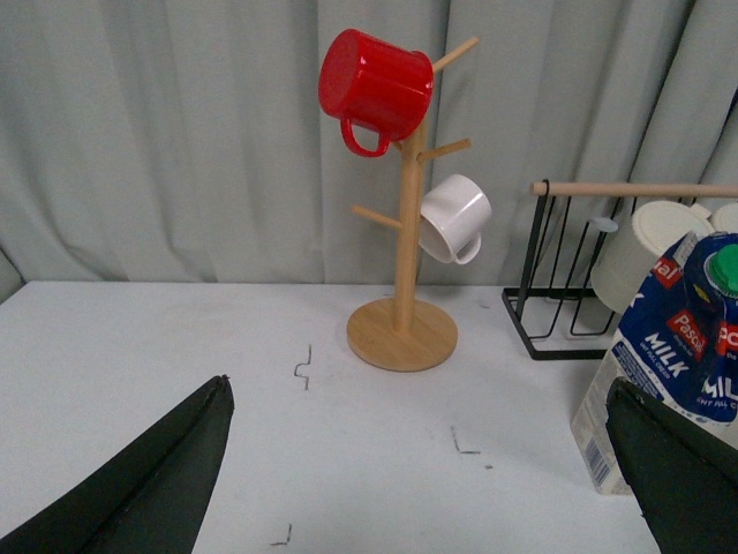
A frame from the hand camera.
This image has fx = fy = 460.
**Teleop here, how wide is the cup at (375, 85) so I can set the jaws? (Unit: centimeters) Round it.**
9 cm

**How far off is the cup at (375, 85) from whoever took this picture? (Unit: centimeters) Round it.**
34 cm

